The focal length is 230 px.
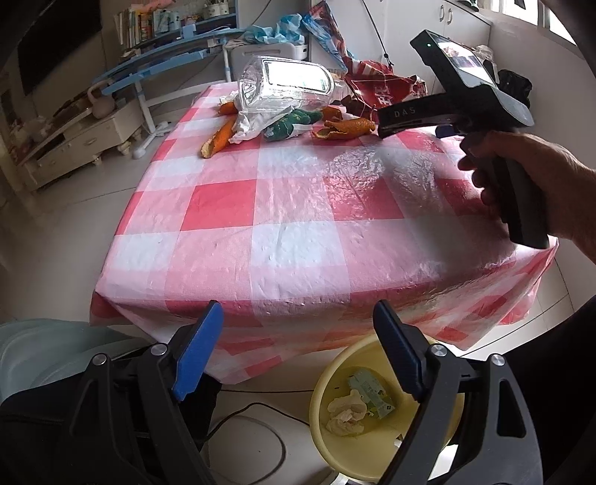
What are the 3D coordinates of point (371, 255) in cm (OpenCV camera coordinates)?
(4.9, 0.8, 14.4)

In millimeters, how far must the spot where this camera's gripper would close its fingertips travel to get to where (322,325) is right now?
56

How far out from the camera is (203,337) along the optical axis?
91mm

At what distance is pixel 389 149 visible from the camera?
230 mm

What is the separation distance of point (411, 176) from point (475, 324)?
0.961 ft

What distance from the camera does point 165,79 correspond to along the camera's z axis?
104.1cm

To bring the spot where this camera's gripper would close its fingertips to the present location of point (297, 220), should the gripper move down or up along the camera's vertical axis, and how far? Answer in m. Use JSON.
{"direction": "up", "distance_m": 0.050}

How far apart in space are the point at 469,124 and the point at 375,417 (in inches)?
20.70

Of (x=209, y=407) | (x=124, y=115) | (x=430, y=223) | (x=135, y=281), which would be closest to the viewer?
(x=135, y=281)

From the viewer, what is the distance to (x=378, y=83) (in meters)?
0.246

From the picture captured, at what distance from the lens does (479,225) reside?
160mm

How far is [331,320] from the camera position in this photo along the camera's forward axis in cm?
16.0

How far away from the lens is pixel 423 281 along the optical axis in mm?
133

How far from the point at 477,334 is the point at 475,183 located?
11.69 inches

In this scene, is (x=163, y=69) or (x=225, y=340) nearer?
(x=225, y=340)

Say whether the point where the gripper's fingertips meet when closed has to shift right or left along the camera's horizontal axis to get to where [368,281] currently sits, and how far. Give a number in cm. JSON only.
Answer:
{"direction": "right", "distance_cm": 4.4}

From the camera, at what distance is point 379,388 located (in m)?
0.395

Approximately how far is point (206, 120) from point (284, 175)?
0.190 m

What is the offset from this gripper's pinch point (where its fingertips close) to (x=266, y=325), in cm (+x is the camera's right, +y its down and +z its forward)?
(-2.1, 2.5, 2.7)

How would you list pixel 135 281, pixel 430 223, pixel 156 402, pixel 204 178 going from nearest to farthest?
1. pixel 156 402
2. pixel 135 281
3. pixel 430 223
4. pixel 204 178

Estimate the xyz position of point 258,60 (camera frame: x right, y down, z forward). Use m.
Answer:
(-0.039, -0.189, 0.181)

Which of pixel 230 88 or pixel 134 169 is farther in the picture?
pixel 134 169

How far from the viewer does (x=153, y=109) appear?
119.4cm

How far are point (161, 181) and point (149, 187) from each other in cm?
1.4

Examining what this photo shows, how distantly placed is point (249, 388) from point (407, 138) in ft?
1.867

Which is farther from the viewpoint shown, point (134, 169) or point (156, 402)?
point (134, 169)

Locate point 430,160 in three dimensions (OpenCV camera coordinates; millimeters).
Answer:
(154, -94, 220)
